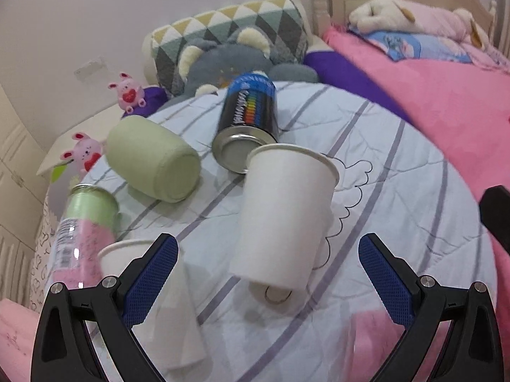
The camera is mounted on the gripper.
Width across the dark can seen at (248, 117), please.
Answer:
2.2 inches
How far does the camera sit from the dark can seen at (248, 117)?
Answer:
7.5 inches
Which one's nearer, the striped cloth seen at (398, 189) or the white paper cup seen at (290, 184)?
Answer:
The white paper cup
